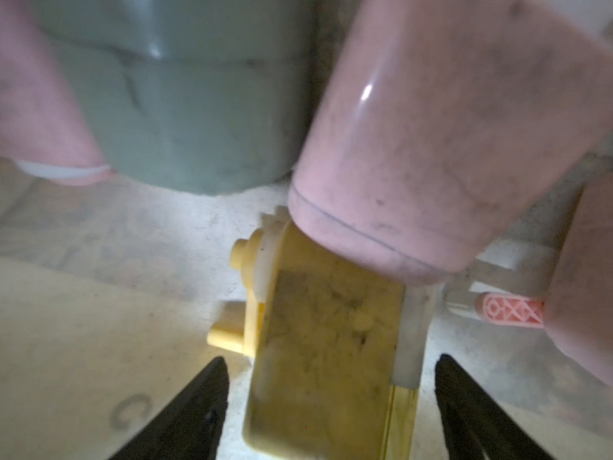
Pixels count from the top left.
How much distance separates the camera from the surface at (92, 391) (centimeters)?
16.6 cm from the camera.
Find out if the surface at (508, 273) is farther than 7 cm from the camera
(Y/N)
Y.
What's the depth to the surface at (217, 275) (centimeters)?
About 15.0 cm.
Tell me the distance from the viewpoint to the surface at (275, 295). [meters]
About 0.086 m.
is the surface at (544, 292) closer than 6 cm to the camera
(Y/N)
N.
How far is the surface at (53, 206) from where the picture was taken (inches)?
Estimated at 6.4 in.
